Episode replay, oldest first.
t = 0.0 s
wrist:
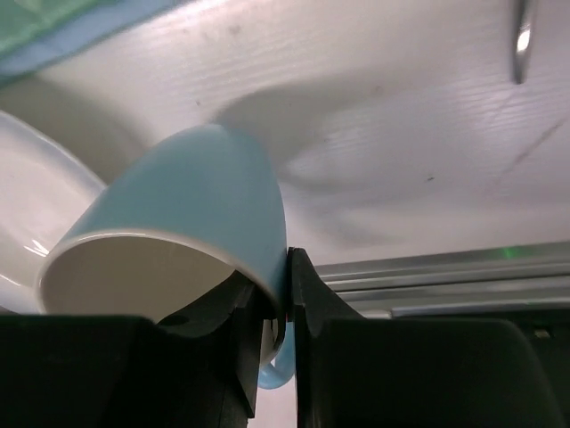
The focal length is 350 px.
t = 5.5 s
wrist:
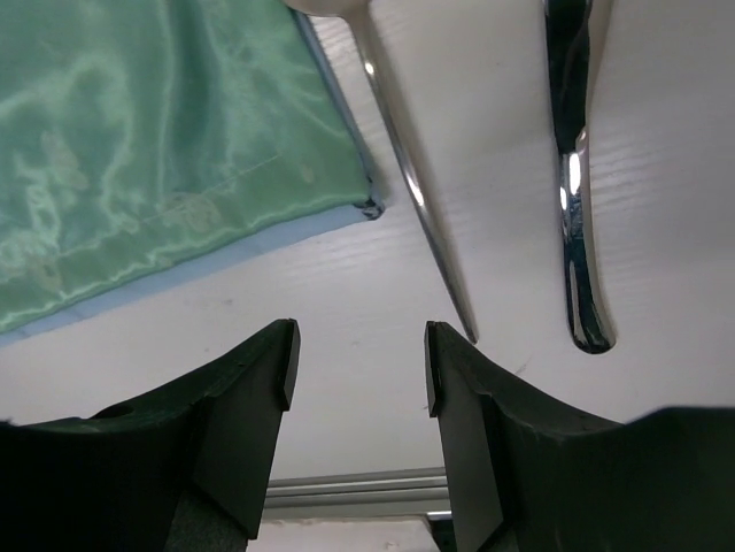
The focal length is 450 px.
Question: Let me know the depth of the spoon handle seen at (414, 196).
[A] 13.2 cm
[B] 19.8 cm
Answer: B

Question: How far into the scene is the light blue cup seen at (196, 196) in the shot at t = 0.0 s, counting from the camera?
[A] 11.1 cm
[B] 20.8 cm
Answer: A

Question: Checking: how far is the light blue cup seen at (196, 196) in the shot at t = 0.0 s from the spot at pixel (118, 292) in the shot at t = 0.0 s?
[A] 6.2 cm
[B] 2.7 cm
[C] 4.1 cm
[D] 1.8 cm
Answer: A

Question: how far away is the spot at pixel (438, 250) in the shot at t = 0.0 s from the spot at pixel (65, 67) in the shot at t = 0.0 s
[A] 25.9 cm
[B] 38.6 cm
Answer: A

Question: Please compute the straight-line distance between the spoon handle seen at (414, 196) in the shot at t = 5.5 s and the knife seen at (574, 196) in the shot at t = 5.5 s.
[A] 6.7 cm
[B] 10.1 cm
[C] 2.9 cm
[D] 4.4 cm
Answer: A

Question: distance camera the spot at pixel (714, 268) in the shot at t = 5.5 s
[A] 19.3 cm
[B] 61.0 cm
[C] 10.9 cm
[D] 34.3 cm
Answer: A

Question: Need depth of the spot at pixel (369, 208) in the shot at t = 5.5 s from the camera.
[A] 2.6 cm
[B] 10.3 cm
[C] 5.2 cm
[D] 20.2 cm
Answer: D

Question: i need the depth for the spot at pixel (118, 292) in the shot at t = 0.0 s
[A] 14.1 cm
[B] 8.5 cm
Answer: A

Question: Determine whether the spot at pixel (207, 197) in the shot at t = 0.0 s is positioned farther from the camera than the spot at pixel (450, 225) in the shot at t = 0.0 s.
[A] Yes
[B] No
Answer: B

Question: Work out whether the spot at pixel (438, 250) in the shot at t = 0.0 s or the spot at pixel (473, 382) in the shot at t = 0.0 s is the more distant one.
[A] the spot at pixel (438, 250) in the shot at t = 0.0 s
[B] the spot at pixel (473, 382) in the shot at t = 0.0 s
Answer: A

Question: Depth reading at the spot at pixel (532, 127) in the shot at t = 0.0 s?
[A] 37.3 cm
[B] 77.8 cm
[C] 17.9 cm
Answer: C

